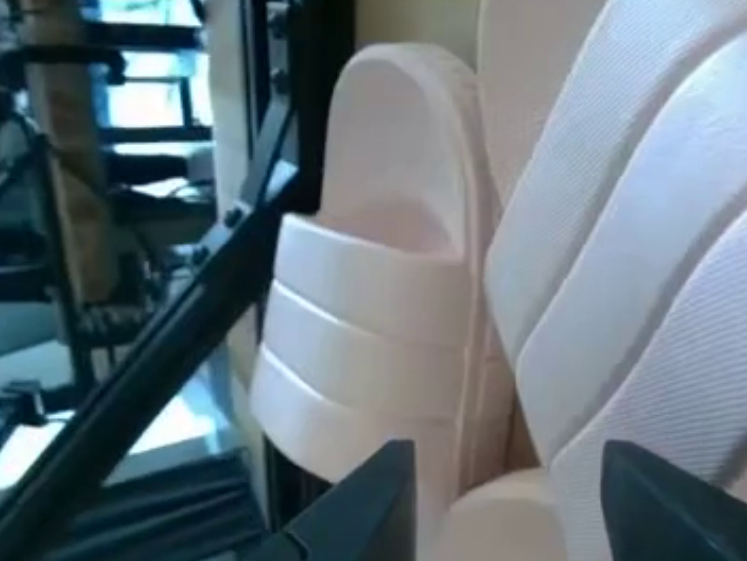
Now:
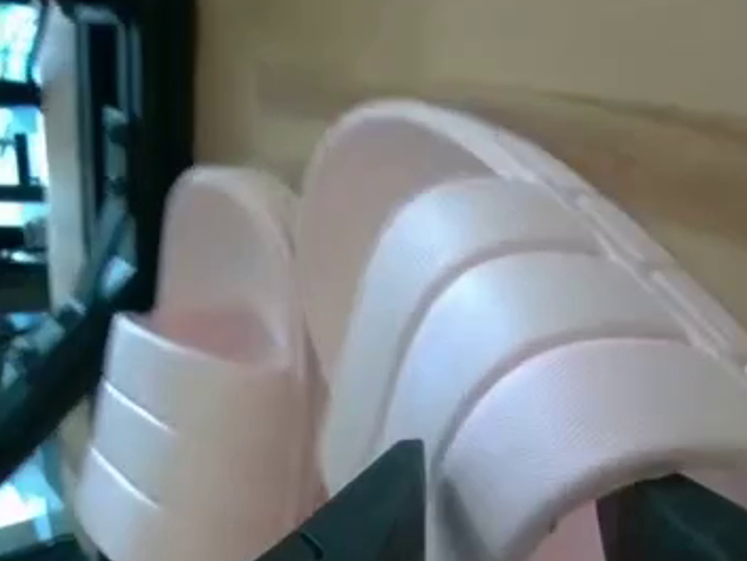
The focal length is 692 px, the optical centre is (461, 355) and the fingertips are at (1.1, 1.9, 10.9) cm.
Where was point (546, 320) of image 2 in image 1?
out of view
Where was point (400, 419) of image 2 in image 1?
[597, 273]
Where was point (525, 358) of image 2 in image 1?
out of view
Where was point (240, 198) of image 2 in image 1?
[411, 69]
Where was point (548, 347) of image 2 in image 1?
out of view
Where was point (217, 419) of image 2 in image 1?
[388, 312]
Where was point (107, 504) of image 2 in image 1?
[278, 399]
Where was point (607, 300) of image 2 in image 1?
out of view
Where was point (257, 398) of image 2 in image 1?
[429, 291]
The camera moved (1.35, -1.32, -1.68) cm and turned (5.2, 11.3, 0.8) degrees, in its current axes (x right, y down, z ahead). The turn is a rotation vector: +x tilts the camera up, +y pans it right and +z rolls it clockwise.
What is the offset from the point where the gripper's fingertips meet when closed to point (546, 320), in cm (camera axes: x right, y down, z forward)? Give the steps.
In image 1: out of view, so can't triangulate
Depth by eye ≈ 11.2 cm
Right of the camera = (x - centre x) * depth / focal length = (546 - 461) * 11.2 / 692 = 1.4 cm
Down from the camera = (y - centre y) * depth / focal length = (320 - 355) * 11.2 / 692 = -0.6 cm
From the fingertips = (right, down, depth) - fingertips = (1.4, -0.6, 11.2) - (1.1, 1.9, 10.9) = (0.3, -2.5, 0.3) cm
Is that point where the fingertips would close? no
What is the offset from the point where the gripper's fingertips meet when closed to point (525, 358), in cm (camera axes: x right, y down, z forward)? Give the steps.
In image 1: out of view, so can't triangulate
Depth by eye ≈ 10.7 cm
Right of the camera = (x - centre x) * depth / focal length = (525 - 461) * 10.7 / 692 = 1.0 cm
Down from the camera = (y - centre y) * depth / focal length = (358 - 355) * 10.7 / 692 = 0.0 cm
From the fingertips = (right, down, depth) - fingertips = (1.0, 0.0, 10.7) - (1.1, 1.9, 10.9) = (-0.1, -1.9, -0.2) cm
Is that point where the fingertips would close? maybe
